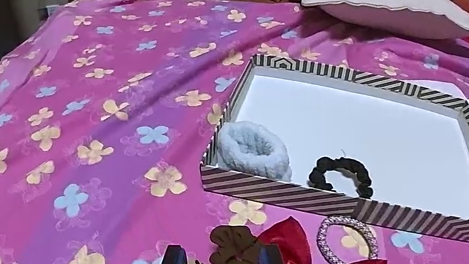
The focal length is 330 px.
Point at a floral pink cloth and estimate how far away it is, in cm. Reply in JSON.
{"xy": [76, 144], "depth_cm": 36.6}
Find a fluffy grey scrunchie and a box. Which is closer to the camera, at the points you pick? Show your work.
Fluffy grey scrunchie: at (249, 149), depth ≈ 31.2 cm
Box: at (419, 139), depth ≈ 36.8 cm
Comparison: 31.2 < 36.8
Closer to the camera: fluffy grey scrunchie
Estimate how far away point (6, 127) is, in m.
0.415
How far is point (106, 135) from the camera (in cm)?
37.9
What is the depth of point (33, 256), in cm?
27.1
